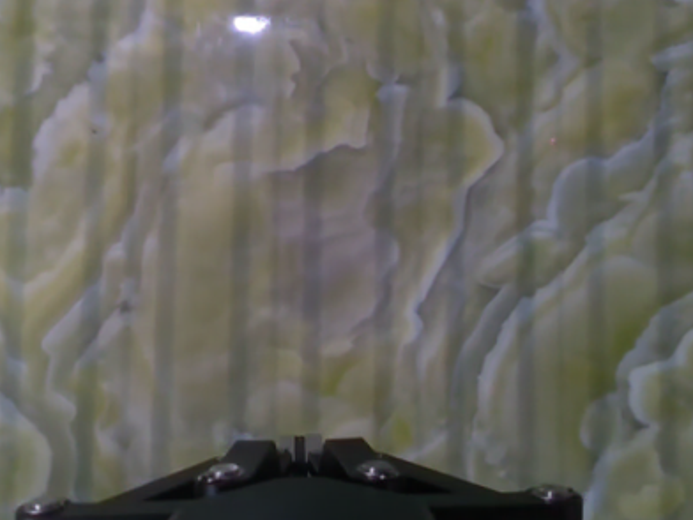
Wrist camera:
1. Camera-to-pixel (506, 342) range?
45cm
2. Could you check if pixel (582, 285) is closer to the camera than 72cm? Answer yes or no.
yes
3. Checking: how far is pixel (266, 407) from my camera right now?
43cm
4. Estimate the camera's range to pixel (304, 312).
44cm
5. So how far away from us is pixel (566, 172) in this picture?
46cm
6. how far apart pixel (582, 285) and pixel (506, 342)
5cm
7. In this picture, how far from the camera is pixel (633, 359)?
46cm
